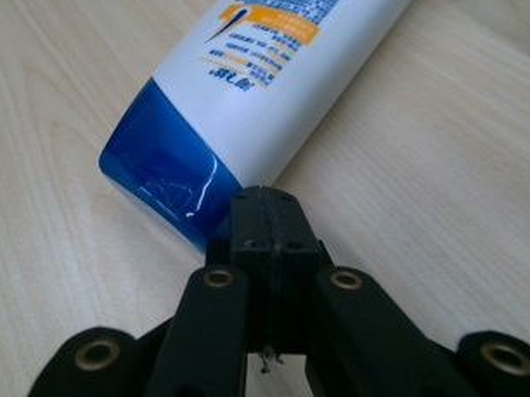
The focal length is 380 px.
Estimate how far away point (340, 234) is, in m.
0.120
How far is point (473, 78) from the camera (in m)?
0.134
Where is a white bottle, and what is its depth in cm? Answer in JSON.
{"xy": [243, 89], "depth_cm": 12.0}
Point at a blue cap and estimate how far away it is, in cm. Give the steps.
Location: (158, 158)
Opposite edges: (146, 201), (198, 136)
Apparent span = √((198 - 146)² + (201 - 136)²) = 83 px
True span ≈ 2.6 cm
Distance = focal length · true span / apparent span = 380 · 2.6 / 83 = 11.9 cm
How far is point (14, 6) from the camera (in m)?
0.200
